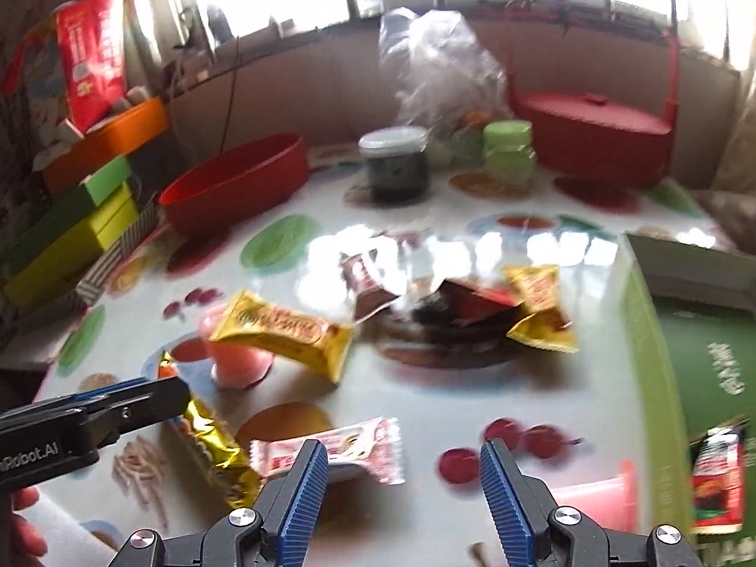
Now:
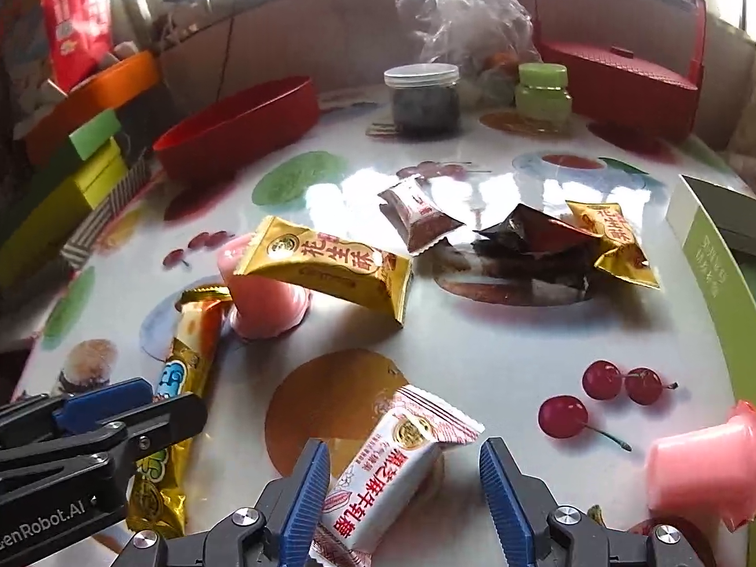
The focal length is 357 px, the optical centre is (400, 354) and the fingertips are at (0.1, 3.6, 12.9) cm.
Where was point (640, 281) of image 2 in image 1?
[554, 344]
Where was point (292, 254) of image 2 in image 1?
[252, 326]
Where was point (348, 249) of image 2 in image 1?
[297, 321]
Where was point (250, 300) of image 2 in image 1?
[225, 357]
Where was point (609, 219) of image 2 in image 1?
[536, 285]
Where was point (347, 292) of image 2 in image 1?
[295, 356]
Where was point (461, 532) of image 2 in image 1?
[363, 552]
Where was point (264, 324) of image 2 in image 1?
[236, 377]
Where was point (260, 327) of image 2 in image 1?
[233, 379]
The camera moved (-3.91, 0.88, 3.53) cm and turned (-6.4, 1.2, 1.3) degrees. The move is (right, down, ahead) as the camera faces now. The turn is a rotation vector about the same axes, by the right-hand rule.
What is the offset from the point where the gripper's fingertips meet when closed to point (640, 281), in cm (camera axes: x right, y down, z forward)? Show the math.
Match in image 1: (554, 344)
Lens distortion: too large to triangulate
Estimated depth ~ 14.5 cm
Right of the camera ~ 11.9 cm
Down from the camera ~ -3.6 cm
From the fingertips = (right, down, depth) - fingertips = (11.9, -3.6, 14.5) - (0.1, 3.6, 12.9) = (11.8, -7.2, 1.6) cm
Is that point where the fingertips would close? no
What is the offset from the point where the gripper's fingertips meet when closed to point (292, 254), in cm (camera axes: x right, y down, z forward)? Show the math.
Match in image 1: (252, 326)
Lens distortion: too large to triangulate
Estimated depth ~ 14.5 cm
Right of the camera ~ -4.7 cm
Down from the camera ~ -4.3 cm
From the fingertips = (right, down, depth) - fingertips = (-4.7, -4.3, 14.5) - (0.1, 3.6, 12.9) = (-4.8, -7.9, 1.6) cm
Is that point where the fingertips would close? no
